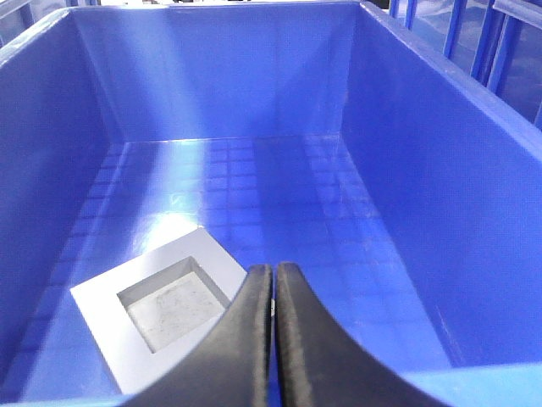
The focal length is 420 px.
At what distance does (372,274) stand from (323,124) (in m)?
0.25

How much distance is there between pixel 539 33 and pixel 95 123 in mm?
504

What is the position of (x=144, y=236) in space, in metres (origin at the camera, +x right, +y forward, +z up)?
(-0.122, 0.403, -0.046)

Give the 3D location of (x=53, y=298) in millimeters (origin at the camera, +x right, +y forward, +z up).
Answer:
(-176, 342, -89)

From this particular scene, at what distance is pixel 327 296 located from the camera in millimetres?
339

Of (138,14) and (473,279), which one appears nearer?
(473,279)

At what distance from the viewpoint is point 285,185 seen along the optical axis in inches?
18.47

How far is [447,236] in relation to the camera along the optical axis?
0.955 ft

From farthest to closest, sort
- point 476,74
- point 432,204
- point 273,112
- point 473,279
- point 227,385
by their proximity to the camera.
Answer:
point 476,74 → point 273,112 → point 432,204 → point 473,279 → point 227,385

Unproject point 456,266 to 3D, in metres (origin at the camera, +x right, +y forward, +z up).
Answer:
(0.123, 0.281, -0.051)

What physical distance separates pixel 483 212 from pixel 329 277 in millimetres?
145

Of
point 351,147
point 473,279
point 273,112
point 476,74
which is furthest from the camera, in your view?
point 476,74

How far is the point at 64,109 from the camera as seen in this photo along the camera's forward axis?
419 mm

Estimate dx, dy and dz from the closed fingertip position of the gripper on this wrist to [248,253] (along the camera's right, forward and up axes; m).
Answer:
(-0.021, 0.260, -0.029)

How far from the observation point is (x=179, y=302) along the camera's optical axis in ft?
0.85

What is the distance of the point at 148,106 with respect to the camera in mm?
525

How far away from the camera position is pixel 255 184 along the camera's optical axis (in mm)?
472

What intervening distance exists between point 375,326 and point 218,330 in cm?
26.0

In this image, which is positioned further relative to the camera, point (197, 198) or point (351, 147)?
point (351, 147)

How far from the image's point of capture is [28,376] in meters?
0.28

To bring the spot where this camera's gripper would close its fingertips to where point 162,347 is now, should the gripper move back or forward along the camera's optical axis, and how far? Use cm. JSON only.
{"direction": "forward", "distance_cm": 11.3}

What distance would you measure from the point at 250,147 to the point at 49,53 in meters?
0.24

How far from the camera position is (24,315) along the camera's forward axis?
31.8cm

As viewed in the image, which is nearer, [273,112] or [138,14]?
[138,14]

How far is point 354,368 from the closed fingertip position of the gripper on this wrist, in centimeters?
5.4

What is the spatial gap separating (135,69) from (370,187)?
0.998 ft

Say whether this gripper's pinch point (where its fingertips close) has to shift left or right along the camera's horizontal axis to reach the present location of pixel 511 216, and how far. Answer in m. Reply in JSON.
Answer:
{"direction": "right", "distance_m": 0.128}
